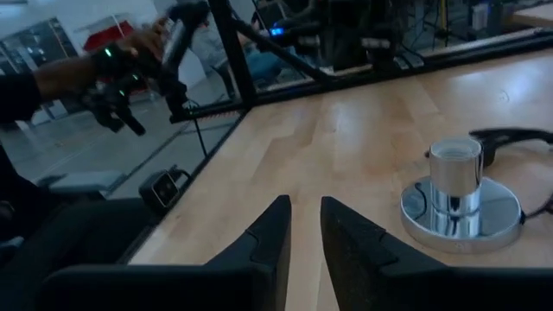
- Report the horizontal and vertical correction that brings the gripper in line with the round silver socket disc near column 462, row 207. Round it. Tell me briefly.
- Correction is 0.15 metres right and 0.07 metres down.
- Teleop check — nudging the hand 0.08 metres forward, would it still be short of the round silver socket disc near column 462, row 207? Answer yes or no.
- yes
